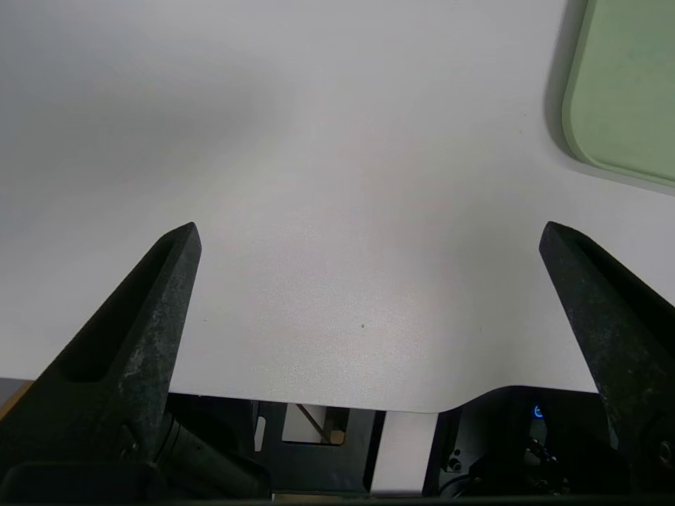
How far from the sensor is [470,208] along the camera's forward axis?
27.4 centimetres

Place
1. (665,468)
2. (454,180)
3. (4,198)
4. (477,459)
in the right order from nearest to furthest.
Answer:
1. (665,468)
2. (4,198)
3. (454,180)
4. (477,459)

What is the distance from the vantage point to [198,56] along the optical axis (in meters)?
0.23

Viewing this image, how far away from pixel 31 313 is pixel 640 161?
367mm

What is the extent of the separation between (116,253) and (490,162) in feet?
0.71

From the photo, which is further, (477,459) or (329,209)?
(477,459)

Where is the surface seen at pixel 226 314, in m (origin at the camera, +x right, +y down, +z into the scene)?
(-0.062, 0.035, 0.256)

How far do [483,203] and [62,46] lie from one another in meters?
0.24

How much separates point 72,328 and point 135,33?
15.5 cm

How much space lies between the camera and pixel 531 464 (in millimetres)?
453

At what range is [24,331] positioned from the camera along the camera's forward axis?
0.772 feet

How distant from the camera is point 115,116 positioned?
22.8cm

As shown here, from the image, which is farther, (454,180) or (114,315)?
(454,180)

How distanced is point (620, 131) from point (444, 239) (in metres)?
0.13

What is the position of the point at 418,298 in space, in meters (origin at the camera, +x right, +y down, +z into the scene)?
(0.049, 0.028, 0.277)

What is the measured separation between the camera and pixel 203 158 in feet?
0.79

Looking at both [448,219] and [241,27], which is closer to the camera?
[241,27]

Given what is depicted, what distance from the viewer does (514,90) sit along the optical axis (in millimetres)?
267

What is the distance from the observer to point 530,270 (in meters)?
0.29

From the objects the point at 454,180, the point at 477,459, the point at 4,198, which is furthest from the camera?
the point at 477,459

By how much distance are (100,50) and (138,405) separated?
207 millimetres

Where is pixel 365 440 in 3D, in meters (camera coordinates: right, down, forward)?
(0.025, 0.167, 0.407)

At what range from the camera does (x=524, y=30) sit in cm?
26.3
